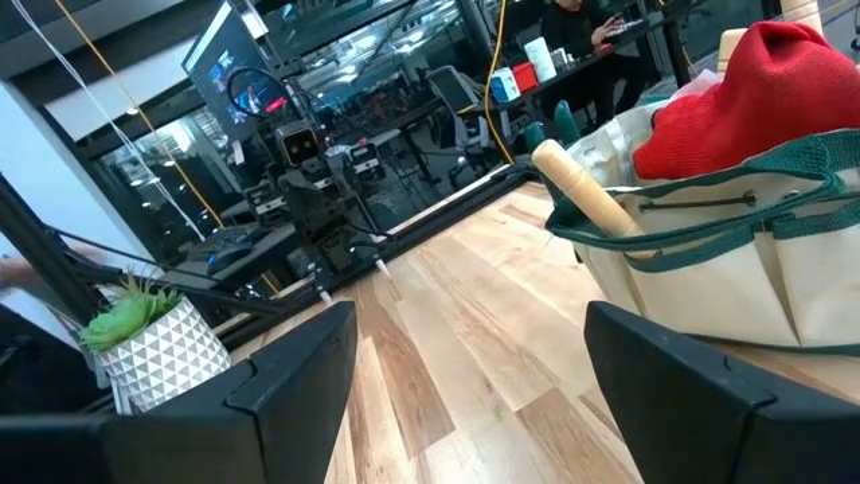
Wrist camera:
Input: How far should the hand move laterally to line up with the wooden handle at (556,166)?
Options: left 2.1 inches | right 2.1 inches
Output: right 2.1 inches
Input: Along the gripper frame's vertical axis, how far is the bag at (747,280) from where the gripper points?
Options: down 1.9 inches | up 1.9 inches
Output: down 1.9 inches
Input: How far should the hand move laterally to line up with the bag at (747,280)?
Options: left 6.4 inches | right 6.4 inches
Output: right 6.4 inches
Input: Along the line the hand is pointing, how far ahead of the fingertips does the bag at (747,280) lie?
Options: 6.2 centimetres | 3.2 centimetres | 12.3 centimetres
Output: 12.3 centimetres
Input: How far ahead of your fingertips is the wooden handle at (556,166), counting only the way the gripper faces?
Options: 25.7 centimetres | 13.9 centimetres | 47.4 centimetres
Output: 13.9 centimetres
